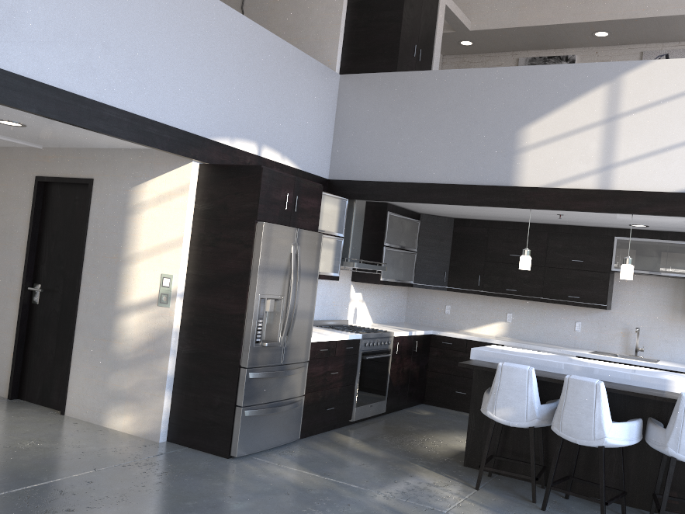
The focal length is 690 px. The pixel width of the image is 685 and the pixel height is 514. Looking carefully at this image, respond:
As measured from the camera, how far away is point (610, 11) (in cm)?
767

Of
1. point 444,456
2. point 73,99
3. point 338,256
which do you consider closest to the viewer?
point 73,99

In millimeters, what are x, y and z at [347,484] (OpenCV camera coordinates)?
(33, 1580, 4785)

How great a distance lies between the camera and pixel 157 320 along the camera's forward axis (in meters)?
5.45

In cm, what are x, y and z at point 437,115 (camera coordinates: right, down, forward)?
(92, -136, 657)

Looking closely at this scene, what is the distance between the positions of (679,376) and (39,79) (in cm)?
492

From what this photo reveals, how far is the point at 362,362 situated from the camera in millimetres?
6708

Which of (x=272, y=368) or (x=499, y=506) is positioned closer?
(x=499, y=506)

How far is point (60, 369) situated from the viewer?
6038mm

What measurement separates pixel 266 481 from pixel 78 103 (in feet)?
9.05

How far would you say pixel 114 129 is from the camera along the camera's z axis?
466cm

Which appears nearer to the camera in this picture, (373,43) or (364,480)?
(364,480)

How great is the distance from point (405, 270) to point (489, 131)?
7.68 ft

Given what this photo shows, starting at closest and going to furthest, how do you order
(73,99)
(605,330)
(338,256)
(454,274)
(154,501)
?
(154,501), (73,99), (338,256), (605,330), (454,274)

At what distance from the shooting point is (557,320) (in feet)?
26.7

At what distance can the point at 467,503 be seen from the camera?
4654 mm

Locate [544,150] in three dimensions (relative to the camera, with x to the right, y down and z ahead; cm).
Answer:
(179, -94, 603)

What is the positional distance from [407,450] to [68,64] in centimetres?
398

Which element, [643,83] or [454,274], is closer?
[643,83]

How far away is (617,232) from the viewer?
7561 millimetres

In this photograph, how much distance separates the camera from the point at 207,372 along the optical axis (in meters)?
5.26

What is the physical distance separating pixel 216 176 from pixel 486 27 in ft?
15.2

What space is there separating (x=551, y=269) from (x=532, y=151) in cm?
222
